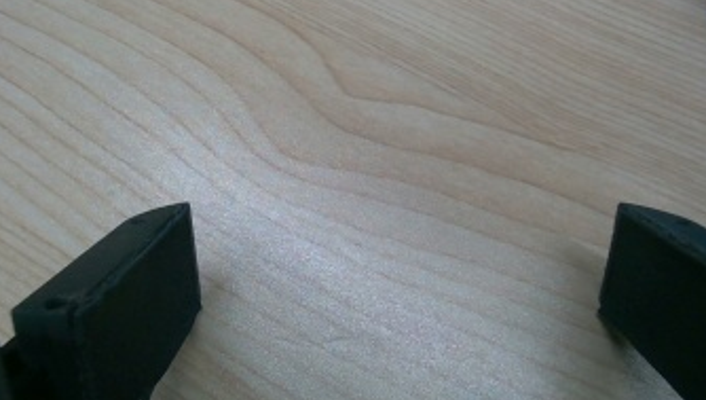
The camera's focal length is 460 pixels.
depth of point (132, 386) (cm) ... 6.6
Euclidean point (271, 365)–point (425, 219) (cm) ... 4.7
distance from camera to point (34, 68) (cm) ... 13.3
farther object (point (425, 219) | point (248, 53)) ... point (248, 53)
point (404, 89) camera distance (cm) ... 12.6
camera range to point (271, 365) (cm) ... 9.5
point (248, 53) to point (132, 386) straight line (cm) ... 9.6
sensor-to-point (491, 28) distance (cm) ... 13.6
